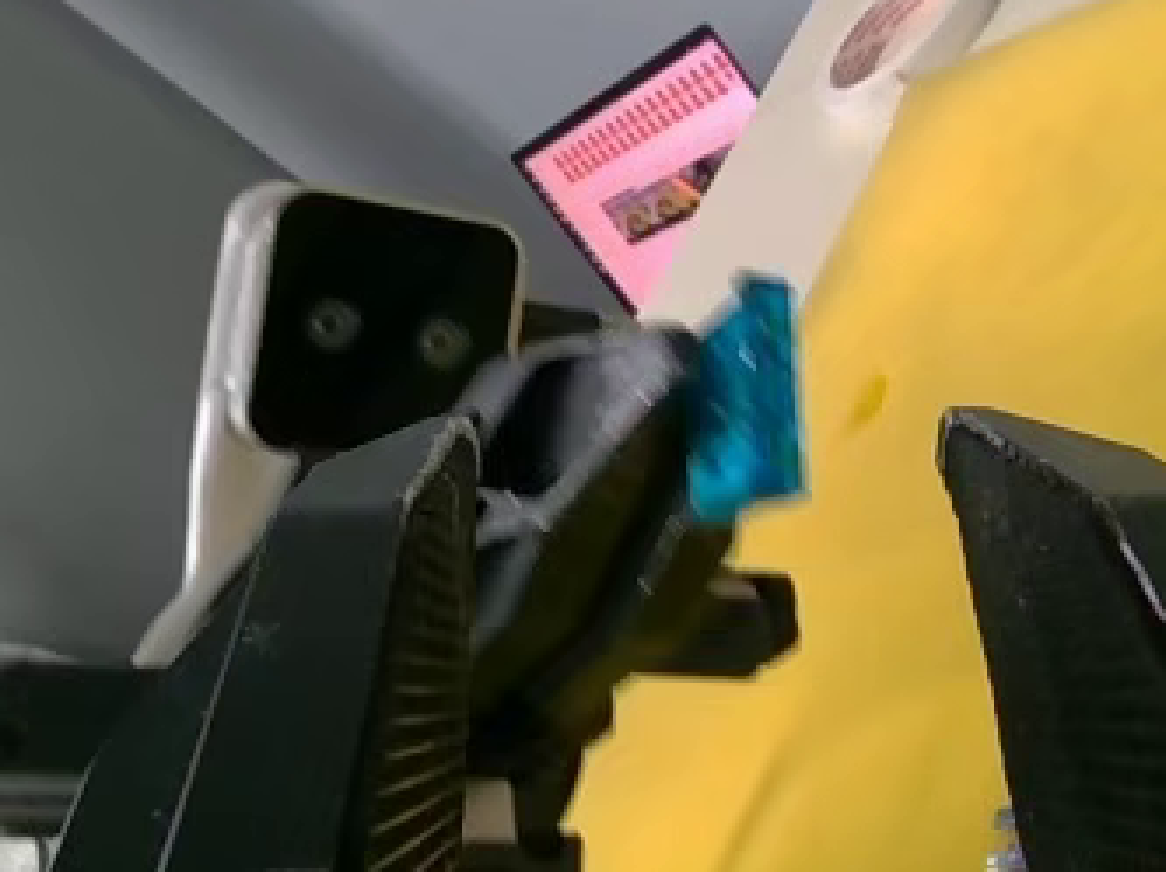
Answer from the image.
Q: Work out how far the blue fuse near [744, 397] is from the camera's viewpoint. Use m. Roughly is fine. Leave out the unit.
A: 0.12
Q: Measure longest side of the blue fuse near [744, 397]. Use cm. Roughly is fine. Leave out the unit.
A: 2
